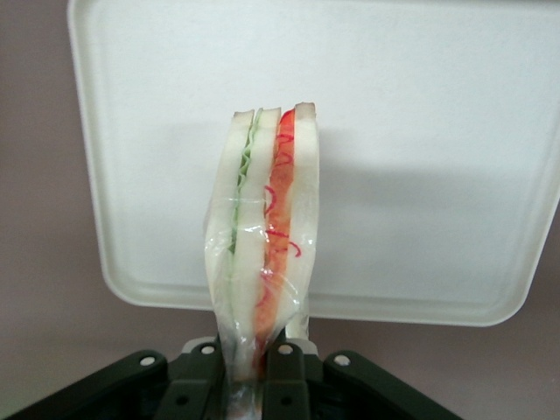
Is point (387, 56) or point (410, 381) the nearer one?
point (387, 56)

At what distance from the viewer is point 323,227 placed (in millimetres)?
294

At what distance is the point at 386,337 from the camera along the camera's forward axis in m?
0.330

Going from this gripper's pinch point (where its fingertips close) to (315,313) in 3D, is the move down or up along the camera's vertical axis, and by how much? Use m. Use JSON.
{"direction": "down", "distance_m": 0.041}

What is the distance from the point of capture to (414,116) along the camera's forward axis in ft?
0.857

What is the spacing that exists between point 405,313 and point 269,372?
0.816ft

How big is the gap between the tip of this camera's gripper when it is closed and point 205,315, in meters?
0.184

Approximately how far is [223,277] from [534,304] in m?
0.314

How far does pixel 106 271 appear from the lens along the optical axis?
307 mm

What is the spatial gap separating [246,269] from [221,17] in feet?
0.651

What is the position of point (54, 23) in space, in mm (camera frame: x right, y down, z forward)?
(-169, -142, 251)

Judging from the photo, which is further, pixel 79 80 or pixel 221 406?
pixel 79 80

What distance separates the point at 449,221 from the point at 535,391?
216mm

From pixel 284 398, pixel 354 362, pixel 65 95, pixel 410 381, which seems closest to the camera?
pixel 284 398

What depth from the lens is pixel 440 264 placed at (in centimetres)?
30.1

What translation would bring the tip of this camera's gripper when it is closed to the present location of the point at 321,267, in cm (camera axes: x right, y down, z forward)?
(4.8, -0.5, 14.3)

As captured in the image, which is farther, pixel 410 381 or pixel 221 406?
pixel 410 381

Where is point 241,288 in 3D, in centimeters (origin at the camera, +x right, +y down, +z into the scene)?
(-1.6, 3.0, 13.7)

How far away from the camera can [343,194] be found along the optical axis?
0.284 metres

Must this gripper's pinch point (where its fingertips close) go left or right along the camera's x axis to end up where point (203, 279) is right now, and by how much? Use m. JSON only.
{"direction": "left", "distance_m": 0.062}

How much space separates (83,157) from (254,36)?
0.565 ft

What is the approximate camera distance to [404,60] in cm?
24.9

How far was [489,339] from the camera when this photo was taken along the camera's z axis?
1.069 feet

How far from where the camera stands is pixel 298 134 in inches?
6.96

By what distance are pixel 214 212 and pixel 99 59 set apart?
187 mm

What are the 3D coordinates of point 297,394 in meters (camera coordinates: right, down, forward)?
(0.004, 0.047, 0.088)

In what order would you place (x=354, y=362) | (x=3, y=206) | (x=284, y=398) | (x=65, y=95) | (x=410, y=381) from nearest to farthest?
(x=284, y=398) → (x=354, y=362) → (x=65, y=95) → (x=3, y=206) → (x=410, y=381)
